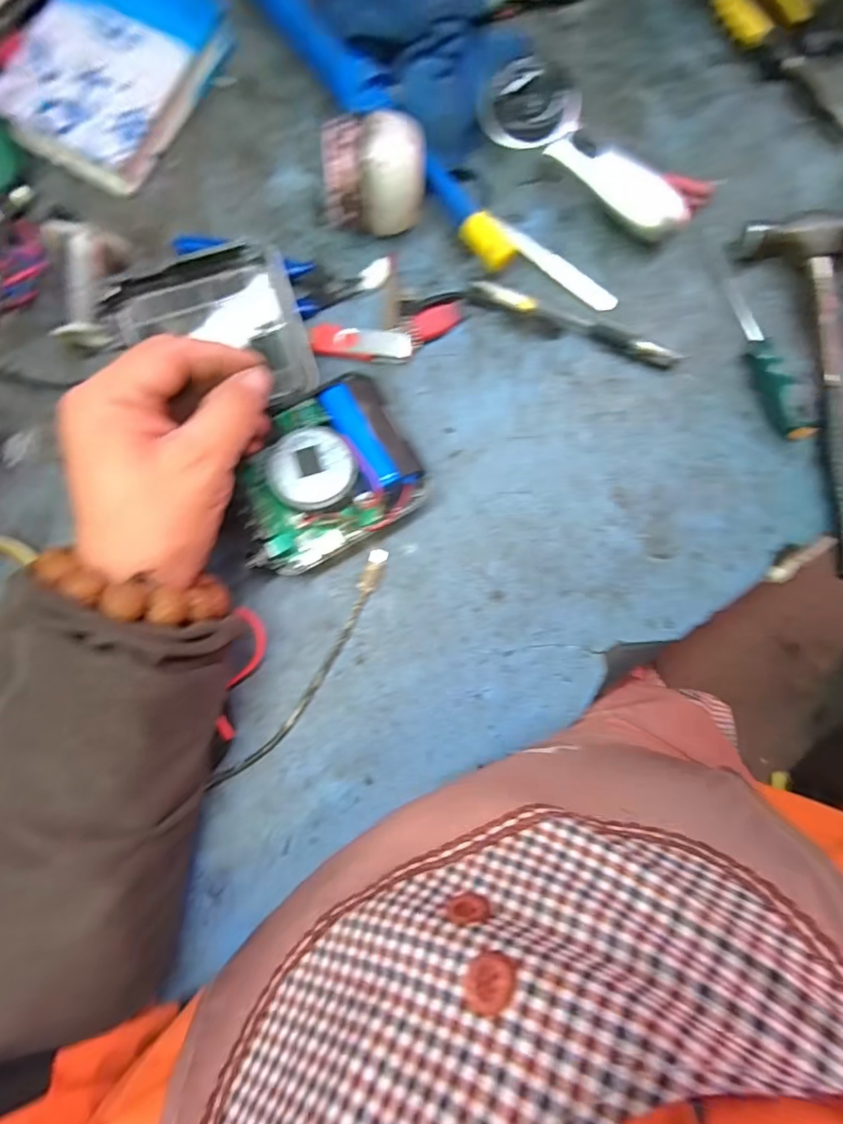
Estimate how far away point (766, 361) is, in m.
0.347
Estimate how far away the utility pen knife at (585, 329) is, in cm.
35.6
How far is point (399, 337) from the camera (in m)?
0.346
